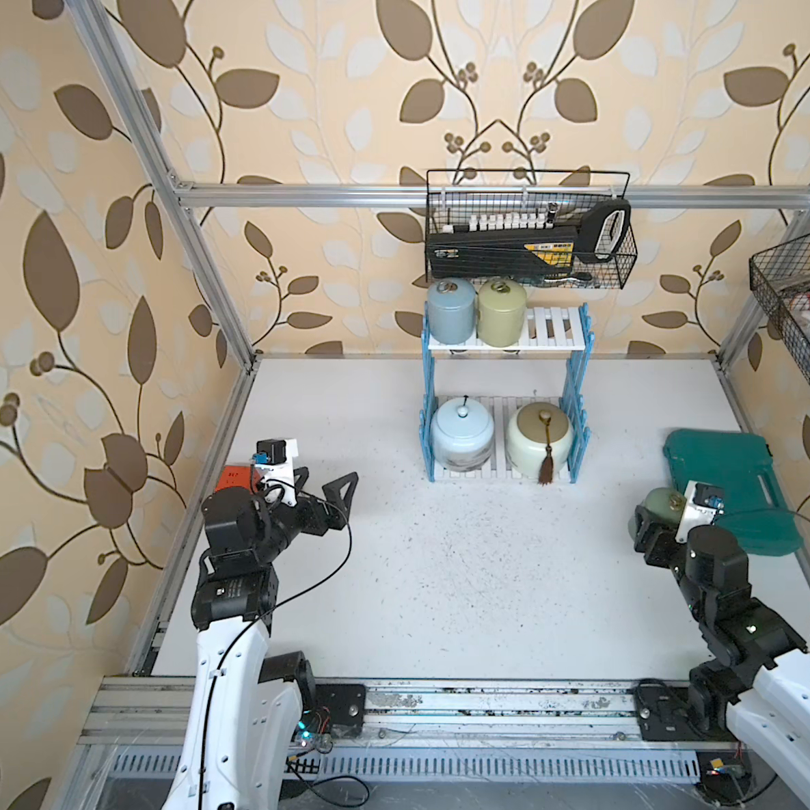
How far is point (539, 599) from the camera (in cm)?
86.6
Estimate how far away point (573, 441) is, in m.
0.96
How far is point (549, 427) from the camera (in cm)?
93.8
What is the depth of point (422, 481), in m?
1.02
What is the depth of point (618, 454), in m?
1.05
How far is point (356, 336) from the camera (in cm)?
122.2
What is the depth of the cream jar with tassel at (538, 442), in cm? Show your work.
Real span ≈ 16.2 cm
Endpoints: (538, 400), (538, 484)
Span in the image = 484 - 400 = 84 px
Focal length ≈ 500 px
Depth = focal length * real span / span in the image = 500 * 16.2 / 84 = 96.4 cm
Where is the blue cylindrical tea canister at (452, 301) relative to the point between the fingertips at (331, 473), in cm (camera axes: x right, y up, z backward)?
18.8, 27.3, -2.8
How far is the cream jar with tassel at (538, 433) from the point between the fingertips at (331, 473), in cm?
38.5
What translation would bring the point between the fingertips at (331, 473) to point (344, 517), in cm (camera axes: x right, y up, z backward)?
3.7, -5.2, 7.7
